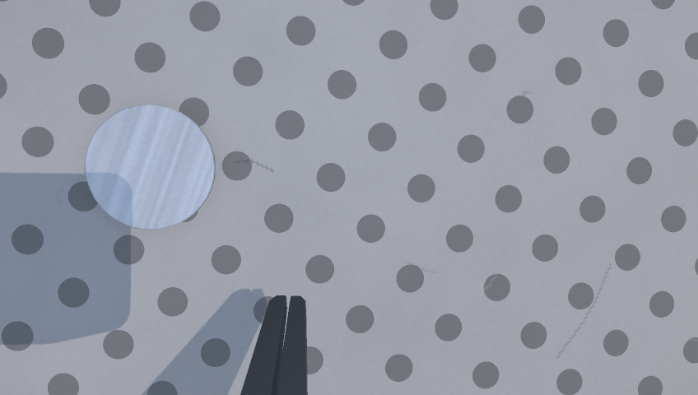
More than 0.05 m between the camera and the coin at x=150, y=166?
yes

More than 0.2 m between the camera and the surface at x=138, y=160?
no

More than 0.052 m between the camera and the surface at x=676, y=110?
yes

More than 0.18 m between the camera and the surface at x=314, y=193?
no

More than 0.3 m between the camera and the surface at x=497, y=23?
no

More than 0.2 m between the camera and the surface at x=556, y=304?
no

